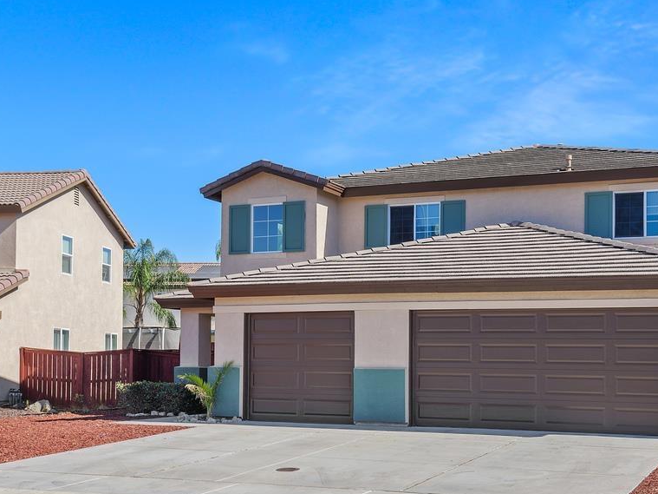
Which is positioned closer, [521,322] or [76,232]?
[521,322]

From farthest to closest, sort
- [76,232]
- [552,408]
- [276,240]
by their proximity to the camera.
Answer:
[76,232] > [276,240] > [552,408]

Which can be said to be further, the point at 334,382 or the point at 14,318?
the point at 14,318

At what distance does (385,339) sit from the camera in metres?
19.6

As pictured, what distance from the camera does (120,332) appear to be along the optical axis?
121 ft

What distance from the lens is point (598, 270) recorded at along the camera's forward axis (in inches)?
699

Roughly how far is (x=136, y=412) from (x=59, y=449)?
6720 mm

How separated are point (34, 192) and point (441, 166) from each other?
41.3 ft

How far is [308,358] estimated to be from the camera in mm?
20430

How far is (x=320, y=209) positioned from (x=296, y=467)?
1212cm

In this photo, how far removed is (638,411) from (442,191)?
9.28m

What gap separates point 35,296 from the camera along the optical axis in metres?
30.6

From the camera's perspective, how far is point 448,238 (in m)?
22.2

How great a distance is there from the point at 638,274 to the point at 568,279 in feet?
4.09

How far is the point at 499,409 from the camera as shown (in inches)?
728

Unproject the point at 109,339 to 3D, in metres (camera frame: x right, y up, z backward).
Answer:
(-7.88, -3.30, -36.27)

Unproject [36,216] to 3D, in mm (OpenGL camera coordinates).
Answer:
(-8895, 934, -30754)

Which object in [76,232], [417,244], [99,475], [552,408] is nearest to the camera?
[99,475]

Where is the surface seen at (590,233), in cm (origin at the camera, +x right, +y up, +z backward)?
(623, 33, -2327)

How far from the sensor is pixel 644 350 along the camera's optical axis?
17364 mm

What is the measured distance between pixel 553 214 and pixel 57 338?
1675 centimetres

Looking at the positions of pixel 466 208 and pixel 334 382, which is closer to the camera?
pixel 334 382

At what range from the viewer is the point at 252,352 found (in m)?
20.9
